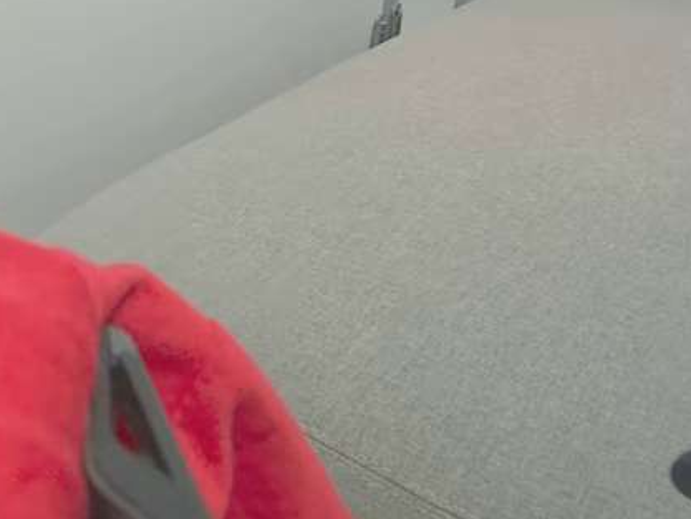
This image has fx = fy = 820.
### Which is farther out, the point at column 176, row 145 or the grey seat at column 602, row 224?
Looks like the point at column 176, row 145.

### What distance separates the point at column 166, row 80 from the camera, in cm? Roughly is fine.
I'd say 101 cm.

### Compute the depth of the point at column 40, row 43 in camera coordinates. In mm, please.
It's 788 mm away.

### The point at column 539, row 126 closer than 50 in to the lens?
yes

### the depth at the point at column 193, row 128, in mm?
I'd say 1114 mm.

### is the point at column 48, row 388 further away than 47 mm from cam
yes

